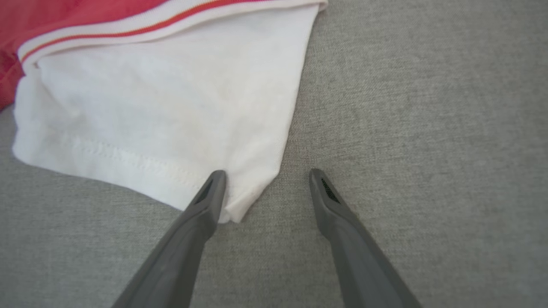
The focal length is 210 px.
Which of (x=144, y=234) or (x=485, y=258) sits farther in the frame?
(x=144, y=234)

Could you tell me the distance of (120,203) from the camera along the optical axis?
0.111 m

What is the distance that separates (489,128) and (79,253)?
0.207 metres

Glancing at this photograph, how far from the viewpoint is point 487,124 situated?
85mm

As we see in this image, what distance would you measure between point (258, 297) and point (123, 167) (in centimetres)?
9.7

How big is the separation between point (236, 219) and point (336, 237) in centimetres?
4.5

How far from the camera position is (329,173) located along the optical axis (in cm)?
9.4

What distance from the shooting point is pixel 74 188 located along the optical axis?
4.63 inches

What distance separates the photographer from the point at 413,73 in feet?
0.314

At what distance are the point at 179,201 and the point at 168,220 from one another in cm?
1.1

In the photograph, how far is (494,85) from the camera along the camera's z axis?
0.088 meters

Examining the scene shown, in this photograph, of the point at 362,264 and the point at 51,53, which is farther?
the point at 51,53

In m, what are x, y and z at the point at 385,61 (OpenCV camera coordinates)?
(0.054, -0.052, 0.100)

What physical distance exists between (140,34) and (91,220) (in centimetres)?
10.7

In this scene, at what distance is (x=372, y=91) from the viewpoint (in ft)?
0.320

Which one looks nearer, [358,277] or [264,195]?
[358,277]

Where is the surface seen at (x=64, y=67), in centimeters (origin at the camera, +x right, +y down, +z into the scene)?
(-12.1, -5.9, 11.4)

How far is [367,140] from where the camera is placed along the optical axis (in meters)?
0.093

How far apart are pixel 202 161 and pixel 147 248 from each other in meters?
0.051

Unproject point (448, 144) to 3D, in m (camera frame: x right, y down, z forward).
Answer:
(0.073, -0.011, 0.087)

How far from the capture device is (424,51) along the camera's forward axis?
3.83 inches
